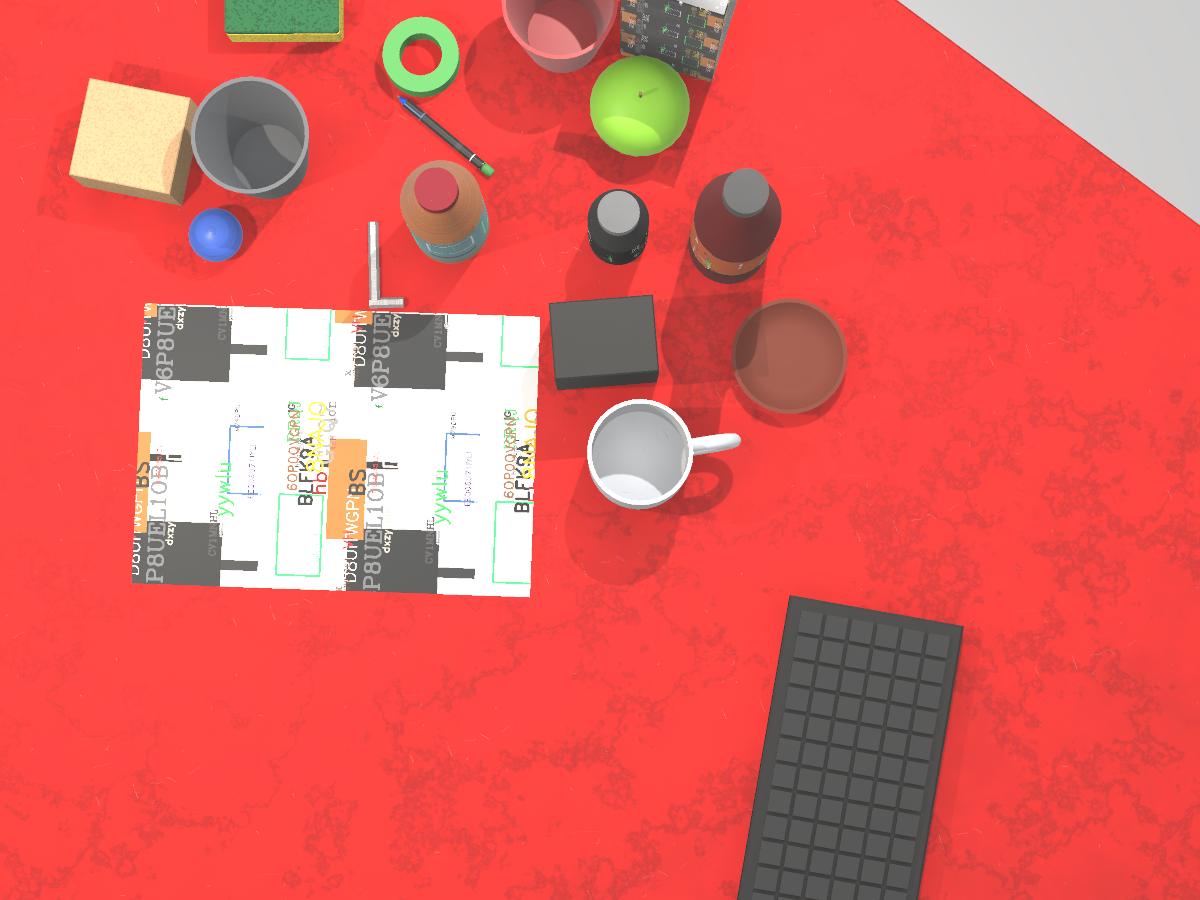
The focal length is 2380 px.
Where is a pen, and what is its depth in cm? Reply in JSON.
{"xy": [446, 136], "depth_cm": 179.0}
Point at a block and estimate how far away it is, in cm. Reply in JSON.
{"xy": [604, 342], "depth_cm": 170.1}
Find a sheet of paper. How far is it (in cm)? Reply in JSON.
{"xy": [336, 450], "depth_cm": 178.1}
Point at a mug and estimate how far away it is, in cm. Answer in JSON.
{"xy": [645, 453], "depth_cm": 177.7}
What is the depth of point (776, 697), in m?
1.755
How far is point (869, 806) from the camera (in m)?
1.749
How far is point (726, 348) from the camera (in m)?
1.786
